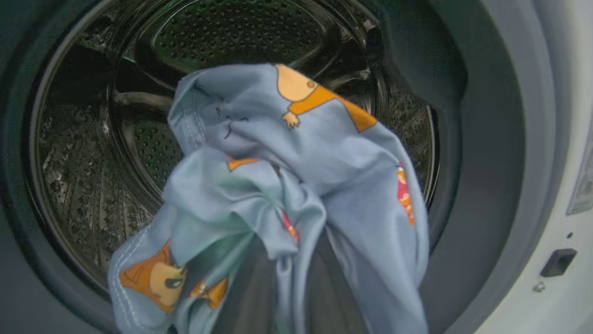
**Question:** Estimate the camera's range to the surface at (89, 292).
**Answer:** Close to 16.9 cm.

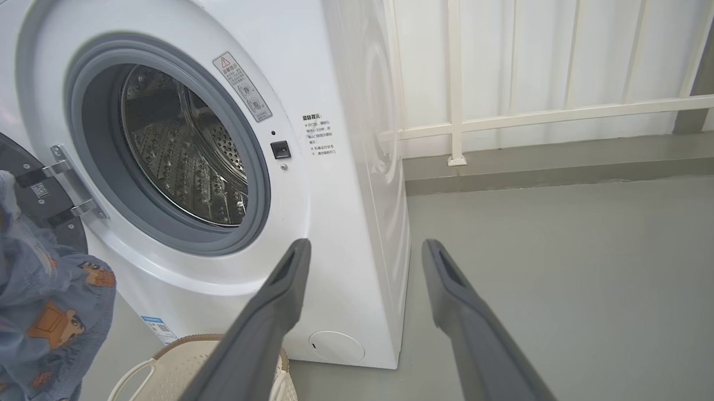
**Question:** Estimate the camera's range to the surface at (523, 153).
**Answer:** Close to 114.1 cm.

